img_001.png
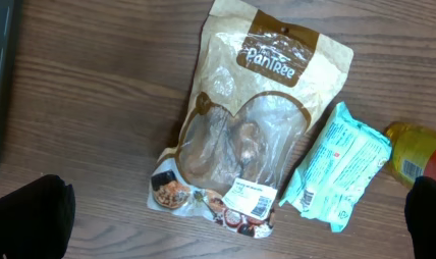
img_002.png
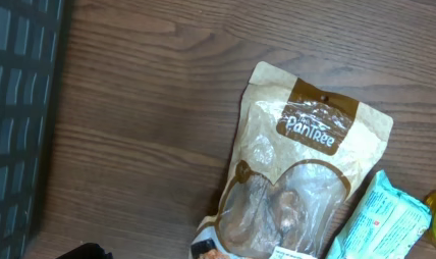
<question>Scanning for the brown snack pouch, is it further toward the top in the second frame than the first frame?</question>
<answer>no</answer>
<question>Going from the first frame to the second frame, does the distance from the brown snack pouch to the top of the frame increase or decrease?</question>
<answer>increase</answer>
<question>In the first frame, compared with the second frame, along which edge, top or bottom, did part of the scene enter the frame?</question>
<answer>bottom</answer>
